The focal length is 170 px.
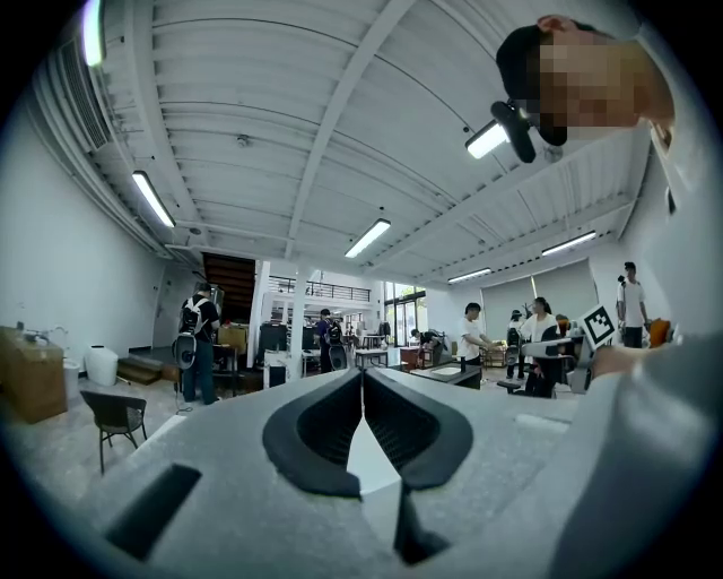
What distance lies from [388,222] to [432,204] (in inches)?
26.61

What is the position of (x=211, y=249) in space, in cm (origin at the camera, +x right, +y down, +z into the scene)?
(-285.2, -68.7, 264.1)

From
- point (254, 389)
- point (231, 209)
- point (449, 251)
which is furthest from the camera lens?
point (449, 251)

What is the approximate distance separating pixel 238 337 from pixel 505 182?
4571 millimetres

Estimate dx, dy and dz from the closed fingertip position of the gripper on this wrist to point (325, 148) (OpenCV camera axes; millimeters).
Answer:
(-328, -1344, 1234)

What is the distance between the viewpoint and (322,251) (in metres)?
3.437

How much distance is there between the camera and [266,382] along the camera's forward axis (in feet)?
7.618

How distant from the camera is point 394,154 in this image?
1393 millimetres

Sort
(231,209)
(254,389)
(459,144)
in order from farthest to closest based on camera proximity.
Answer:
(254,389) → (231,209) → (459,144)

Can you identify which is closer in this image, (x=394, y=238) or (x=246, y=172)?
(x=246, y=172)

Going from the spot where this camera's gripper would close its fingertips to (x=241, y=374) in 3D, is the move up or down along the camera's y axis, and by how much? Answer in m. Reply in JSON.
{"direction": "down", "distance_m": 1.545}

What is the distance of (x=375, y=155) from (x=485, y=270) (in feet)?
11.540

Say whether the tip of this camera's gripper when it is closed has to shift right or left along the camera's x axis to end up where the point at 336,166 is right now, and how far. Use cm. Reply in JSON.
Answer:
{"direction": "left", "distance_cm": 25.4}

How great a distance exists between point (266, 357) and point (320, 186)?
264.4cm

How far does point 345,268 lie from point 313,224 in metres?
1.538

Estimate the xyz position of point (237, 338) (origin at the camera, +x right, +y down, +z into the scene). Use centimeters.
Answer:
(-222.1, 98.1, 264.2)

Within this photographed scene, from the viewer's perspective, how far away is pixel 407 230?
265.0cm

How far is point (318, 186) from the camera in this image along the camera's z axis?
1799 millimetres

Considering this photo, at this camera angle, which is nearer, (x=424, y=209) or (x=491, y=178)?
(x=491, y=178)

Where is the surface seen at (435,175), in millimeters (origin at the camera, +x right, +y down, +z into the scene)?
(833, -1203, 1598)

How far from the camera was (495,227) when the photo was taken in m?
2.343

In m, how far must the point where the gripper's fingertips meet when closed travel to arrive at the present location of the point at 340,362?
2.858

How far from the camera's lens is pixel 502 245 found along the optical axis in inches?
111.45

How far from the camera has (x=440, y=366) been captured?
1946 mm

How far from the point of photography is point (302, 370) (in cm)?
292.0

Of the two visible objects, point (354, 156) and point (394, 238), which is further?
point (394, 238)

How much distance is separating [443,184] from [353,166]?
3.459 feet
